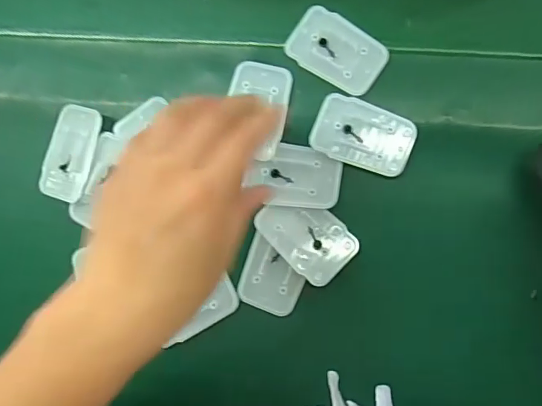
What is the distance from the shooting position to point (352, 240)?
0.322 m

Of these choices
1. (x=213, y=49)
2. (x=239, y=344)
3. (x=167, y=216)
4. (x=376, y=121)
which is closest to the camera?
(x=167, y=216)

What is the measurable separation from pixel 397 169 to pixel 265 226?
3.99 inches

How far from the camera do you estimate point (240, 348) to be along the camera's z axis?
1.425 ft

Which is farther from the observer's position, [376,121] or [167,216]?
[376,121]

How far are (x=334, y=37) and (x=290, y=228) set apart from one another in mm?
141

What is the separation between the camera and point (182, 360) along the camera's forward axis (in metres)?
0.413

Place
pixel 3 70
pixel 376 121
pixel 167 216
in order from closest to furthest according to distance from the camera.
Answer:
pixel 167 216
pixel 376 121
pixel 3 70

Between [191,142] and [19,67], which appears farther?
[19,67]

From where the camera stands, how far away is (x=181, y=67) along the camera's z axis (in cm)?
36.2

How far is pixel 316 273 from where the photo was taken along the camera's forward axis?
0.326 m

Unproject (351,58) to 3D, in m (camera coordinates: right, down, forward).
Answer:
(0.059, -0.103, 0.330)

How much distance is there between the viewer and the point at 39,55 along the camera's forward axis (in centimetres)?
38.7

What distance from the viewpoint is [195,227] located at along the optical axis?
23.0 centimetres

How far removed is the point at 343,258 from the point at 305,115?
105 mm

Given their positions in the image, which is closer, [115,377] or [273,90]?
[115,377]

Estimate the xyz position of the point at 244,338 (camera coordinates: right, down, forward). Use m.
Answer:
(-0.022, 0.125, 0.437)

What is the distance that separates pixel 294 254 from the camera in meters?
0.331

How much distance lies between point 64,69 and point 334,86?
0.206 meters

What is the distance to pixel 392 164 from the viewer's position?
12.49 inches

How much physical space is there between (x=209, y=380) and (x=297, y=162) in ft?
0.706

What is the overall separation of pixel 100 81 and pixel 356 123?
0.646 feet

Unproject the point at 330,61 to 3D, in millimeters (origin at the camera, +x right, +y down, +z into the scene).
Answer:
(44, -102, 333)
